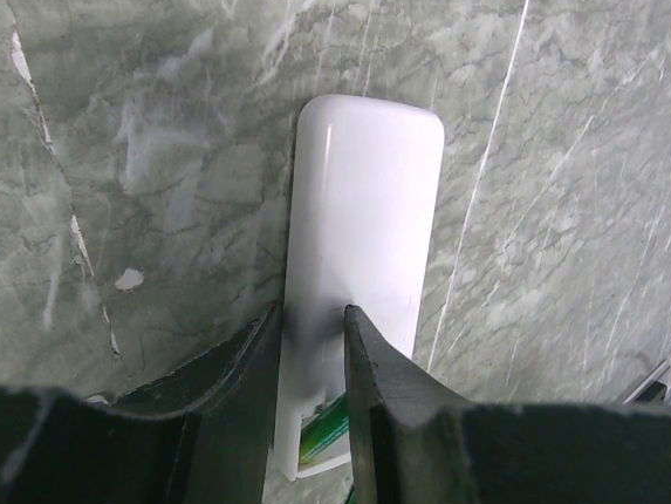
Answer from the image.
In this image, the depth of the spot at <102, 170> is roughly 113 millimetres.
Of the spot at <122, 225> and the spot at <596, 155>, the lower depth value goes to the spot at <122, 225>.
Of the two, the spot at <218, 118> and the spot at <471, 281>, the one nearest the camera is the spot at <218, 118>.
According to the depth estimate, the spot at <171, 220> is 126 millimetres from the camera.
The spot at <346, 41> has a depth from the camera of 145 millimetres.
